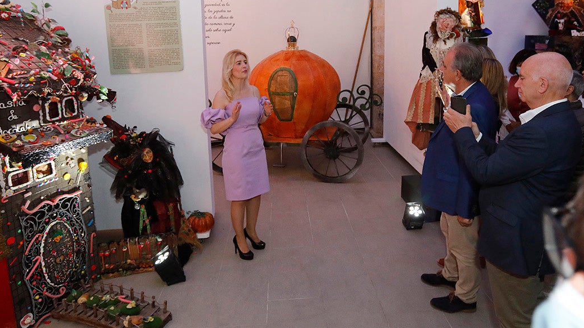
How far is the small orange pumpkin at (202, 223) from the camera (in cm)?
405.1
